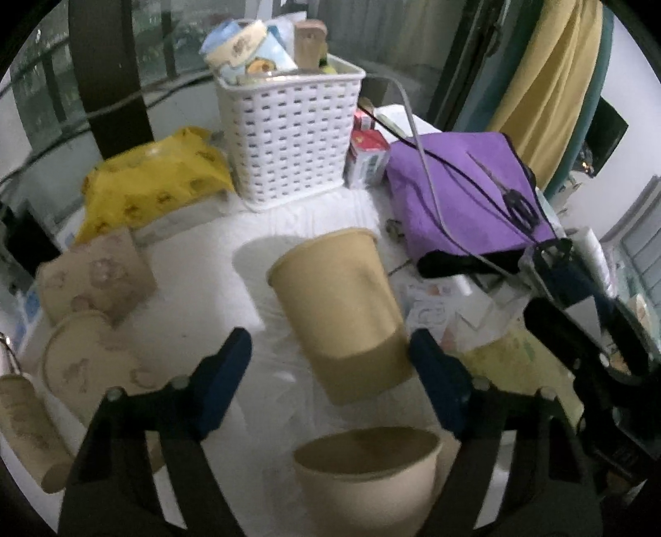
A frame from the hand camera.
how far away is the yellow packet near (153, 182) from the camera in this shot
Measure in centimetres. 14.6 centimetres
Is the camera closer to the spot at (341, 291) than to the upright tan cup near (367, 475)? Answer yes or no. No
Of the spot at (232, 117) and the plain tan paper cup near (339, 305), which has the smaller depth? The plain tan paper cup near (339, 305)
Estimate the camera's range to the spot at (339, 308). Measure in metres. 0.115 metres
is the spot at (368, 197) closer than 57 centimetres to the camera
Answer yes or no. Yes
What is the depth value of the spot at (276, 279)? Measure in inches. 5.1 inches
